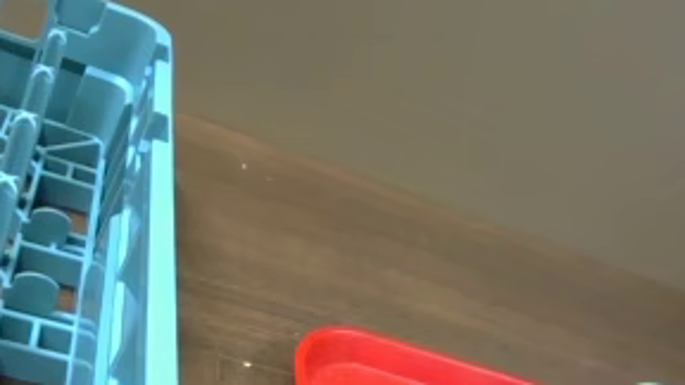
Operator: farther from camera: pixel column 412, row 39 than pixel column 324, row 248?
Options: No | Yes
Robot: Yes
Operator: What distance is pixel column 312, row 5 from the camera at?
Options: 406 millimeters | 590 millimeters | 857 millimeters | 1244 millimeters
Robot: 590 millimeters
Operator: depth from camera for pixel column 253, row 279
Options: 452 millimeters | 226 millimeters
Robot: 452 millimeters
